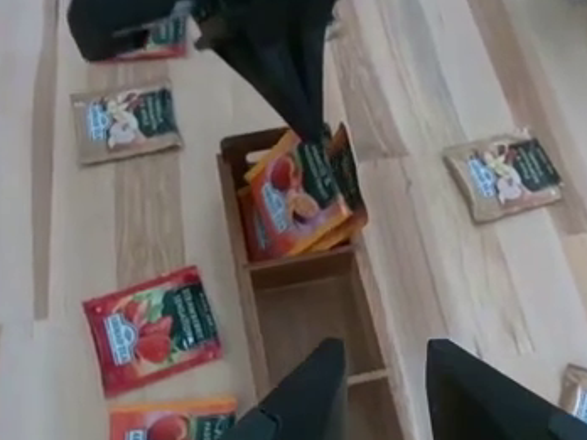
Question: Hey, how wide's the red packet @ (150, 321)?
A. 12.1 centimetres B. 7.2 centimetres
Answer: B. 7.2 centimetres

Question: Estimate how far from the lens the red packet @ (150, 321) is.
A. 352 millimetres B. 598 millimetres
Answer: A. 352 millimetres

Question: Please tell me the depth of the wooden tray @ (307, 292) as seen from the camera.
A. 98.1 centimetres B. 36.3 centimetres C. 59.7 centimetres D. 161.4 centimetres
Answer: B. 36.3 centimetres

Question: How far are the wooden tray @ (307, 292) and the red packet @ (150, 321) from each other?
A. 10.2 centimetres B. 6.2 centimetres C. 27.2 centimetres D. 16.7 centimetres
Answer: A. 10.2 centimetres

